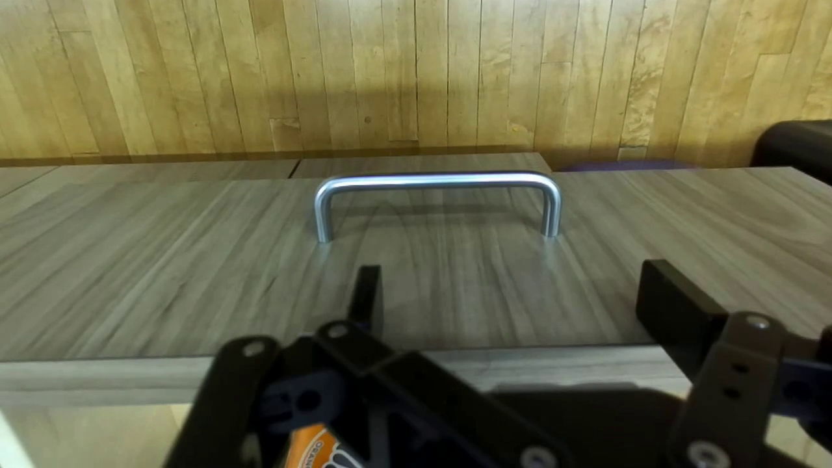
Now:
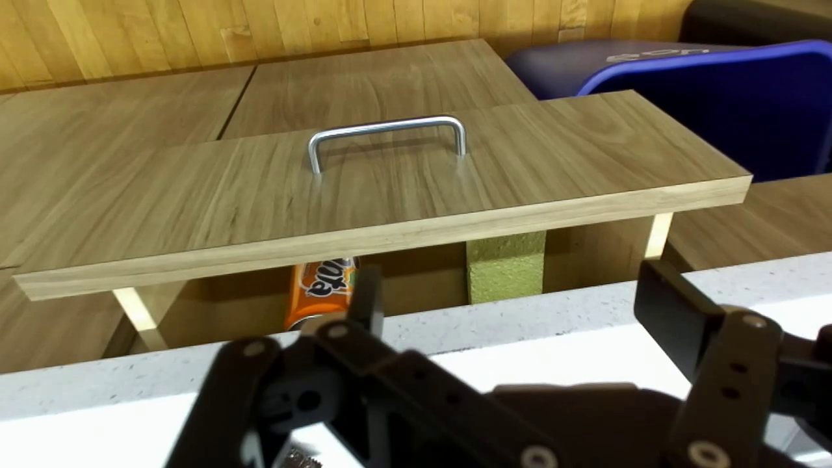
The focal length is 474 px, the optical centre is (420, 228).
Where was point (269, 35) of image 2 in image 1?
[317, 129]
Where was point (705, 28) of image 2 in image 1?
[780, 158]
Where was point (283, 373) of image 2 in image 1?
on the gripper
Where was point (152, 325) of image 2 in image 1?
out of view
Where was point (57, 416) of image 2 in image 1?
out of view
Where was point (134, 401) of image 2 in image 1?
out of view
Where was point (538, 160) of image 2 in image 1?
hidden
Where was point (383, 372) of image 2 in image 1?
on the gripper
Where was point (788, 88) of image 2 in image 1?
out of view
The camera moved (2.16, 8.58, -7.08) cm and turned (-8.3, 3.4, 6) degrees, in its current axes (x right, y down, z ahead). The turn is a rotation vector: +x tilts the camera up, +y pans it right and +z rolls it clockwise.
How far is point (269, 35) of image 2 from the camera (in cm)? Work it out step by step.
Match in image 1: (317, 129)
Lens distortion: small
Corrected for the turn = (317, 129) rotated by (8.3, -3.4, -6) degrees = (268, 66)
Disparity in y = 66 - 35 = 31 px
Pixels from centre = 66 - 228 = -162 px
Depth = (focal length × move down - pixels from centre × move ahead) / disparity = (474 × 8.58 - (-162) × (-7.08)) / 31 = (4066.92 - 1146.96) / 31 = 2919.96 / 31 = 94.2 cm
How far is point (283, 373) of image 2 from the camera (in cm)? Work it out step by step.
Match in image 1: it moves with the camera, so can't triangulate
Depth by eye ≈ 10.4 cm
